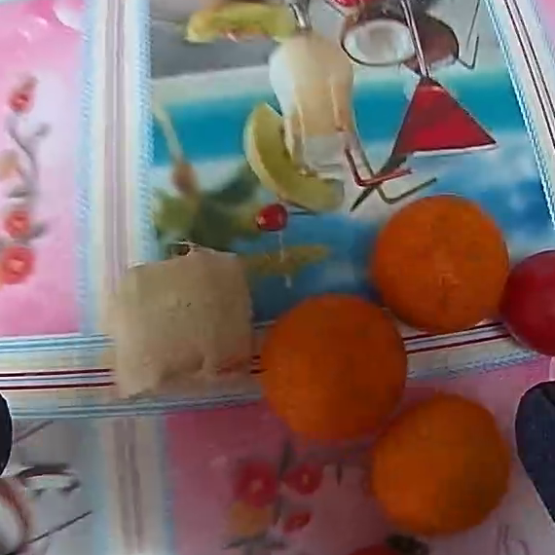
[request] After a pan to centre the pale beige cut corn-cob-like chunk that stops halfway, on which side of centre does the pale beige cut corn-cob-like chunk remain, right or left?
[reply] left
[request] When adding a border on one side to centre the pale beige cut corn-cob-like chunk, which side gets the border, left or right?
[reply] left
